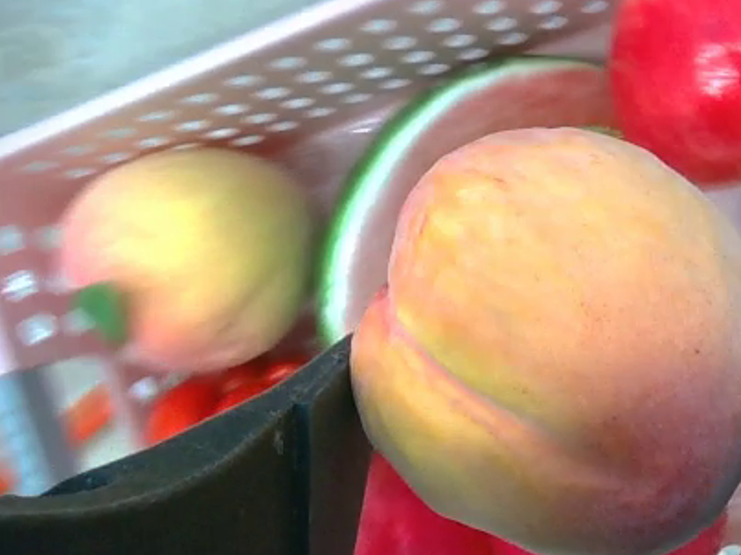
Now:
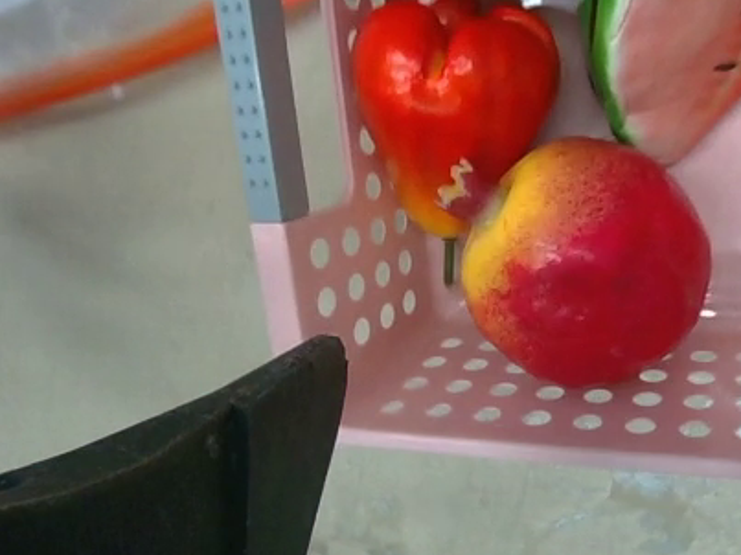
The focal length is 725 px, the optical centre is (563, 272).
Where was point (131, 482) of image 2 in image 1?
on the gripper
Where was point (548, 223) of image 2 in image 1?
hidden
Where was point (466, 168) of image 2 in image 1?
hidden
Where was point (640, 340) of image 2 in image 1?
out of view
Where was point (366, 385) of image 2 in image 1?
out of view
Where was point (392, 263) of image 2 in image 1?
out of view
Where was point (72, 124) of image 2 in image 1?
out of view
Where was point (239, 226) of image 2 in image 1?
out of view
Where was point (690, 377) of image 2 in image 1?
out of view
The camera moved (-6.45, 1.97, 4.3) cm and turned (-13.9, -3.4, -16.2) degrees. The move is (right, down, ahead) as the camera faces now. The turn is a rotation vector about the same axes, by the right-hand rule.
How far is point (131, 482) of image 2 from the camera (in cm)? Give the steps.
Match in image 1: it moves with the camera, so can't triangulate
Depth by eye ≈ 7.7 cm
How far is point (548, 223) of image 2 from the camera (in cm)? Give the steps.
Match in image 1: hidden, so can't triangulate
Depth by eye ≈ 18.7 cm
